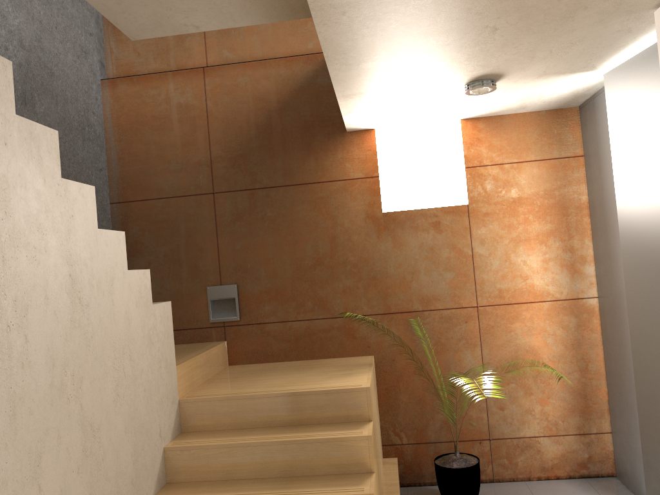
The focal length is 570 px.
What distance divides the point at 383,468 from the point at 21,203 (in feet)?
9.38

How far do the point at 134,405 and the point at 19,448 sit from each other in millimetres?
817

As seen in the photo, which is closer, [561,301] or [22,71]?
[22,71]

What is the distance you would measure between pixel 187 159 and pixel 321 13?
2.30 metres

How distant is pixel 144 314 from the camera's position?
279 centimetres

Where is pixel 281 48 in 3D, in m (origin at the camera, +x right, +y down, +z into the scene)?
(-0.36, -1.48, 4.24)

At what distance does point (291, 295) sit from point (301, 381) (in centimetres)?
89

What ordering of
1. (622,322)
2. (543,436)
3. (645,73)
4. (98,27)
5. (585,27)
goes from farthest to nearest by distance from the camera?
(98,27) → (543,436) → (622,322) → (645,73) → (585,27)

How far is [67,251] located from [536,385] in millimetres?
3118

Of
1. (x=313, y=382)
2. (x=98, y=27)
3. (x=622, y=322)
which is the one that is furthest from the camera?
(x=98, y=27)

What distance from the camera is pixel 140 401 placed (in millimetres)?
2662

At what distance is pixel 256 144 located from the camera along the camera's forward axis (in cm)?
415

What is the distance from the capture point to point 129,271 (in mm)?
2678

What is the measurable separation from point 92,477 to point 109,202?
248cm

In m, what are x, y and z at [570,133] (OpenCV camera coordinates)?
(1.65, -0.78, 3.93)

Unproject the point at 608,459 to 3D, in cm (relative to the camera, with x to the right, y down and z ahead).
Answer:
(188, 143, 386)

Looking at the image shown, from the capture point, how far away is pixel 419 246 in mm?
4013

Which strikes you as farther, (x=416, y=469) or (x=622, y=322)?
(x=416, y=469)

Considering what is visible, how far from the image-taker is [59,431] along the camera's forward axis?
201cm

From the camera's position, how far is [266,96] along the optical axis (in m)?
4.14

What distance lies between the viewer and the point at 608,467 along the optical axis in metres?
3.86

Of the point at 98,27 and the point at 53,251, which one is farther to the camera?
the point at 98,27

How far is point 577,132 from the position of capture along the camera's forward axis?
155 inches
